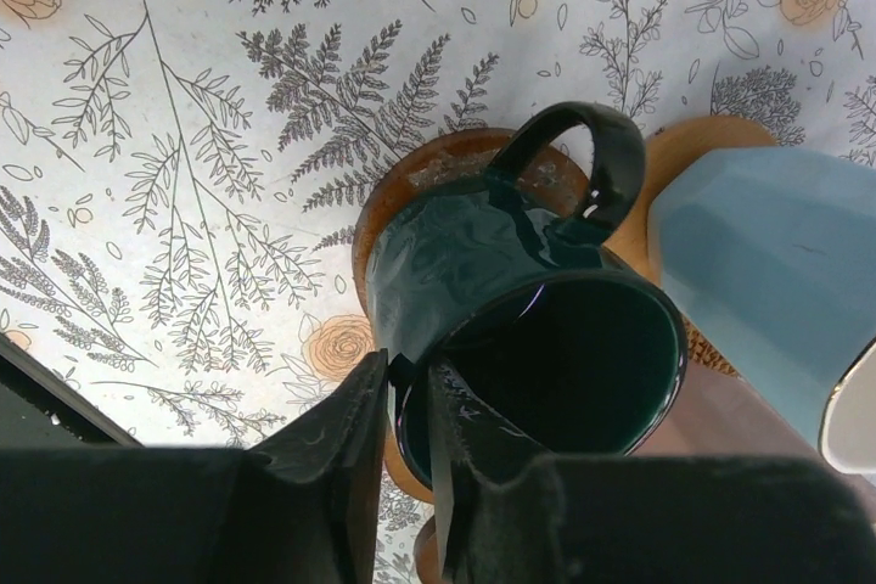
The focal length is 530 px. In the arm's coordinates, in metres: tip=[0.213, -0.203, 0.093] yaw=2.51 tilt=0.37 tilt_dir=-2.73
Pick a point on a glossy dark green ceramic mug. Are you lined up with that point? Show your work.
Glossy dark green ceramic mug: at (501, 291)
Spot straight below the gripper: (389, 310)
Offset right in the picture ≈ 0.020 m
Offset up in the picture ≈ 0.030 m
Picture right, in the arm's axes = (cos(yaw), sin(yaw)) = (cos(2.51), sin(2.51)) = (-0.807, 0.590)
Picture up, in the arm's axes = (-sin(yaw), cos(yaw)) = (-0.590, -0.807)
Move = offset right · picture right + offset up · picture up = 0.020 · (-0.807, 0.590) + 0.030 · (-0.590, -0.807) = (-0.034, -0.012) m
New position = tip + move = (0.213, -0.203) + (-0.034, -0.012) = (0.179, -0.215) m
Length of the move = √((-0.034)² + (-0.012)²) = 0.036 m
Lined up (within 0.02 m)? 0.036 ≥ 0.02, so no
